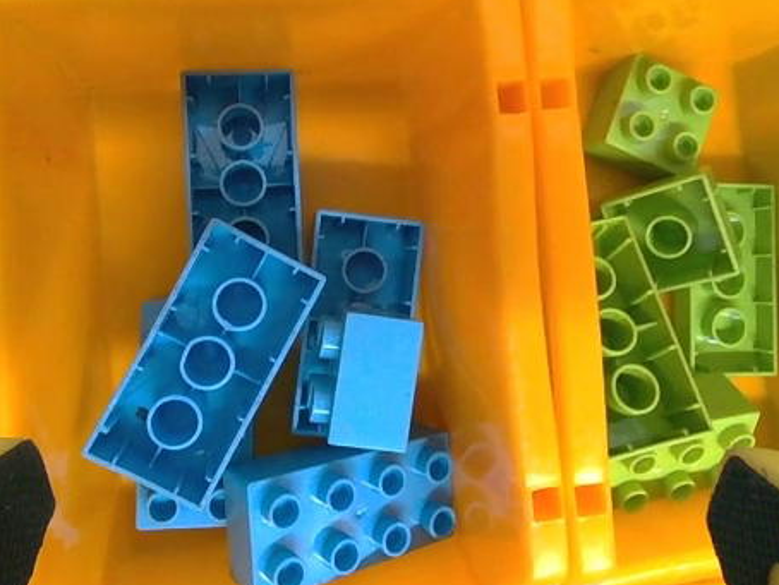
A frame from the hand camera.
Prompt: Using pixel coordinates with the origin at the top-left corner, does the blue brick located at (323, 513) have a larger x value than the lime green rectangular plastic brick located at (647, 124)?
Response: no

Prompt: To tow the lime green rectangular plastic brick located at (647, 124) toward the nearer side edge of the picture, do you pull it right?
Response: yes

